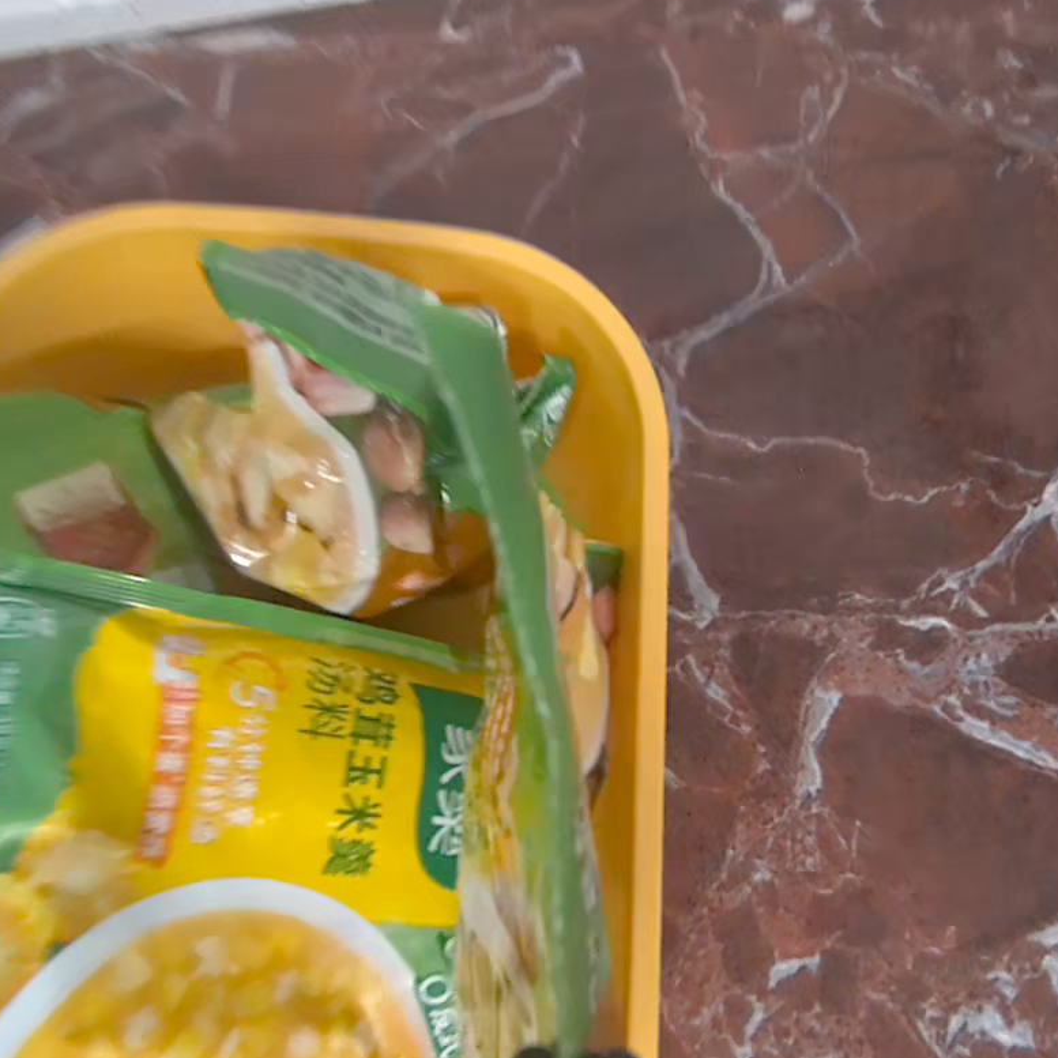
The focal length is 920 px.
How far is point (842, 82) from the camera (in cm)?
31.9
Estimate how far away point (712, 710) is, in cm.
25.4
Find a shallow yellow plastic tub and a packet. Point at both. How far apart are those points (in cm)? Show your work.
Shallow yellow plastic tub: at (86, 313), depth ≈ 21.9 cm
Packet: at (313, 462), depth ≈ 19.1 cm
Gap across the image ≈ 7.2 cm
Depth gap = 21.9 - 19.1 = 2.8 cm
Total distance = √(gap across the image² + depth gap²) = √(7.2² + 2.8²) = 7.7 cm
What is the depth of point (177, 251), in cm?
21.6
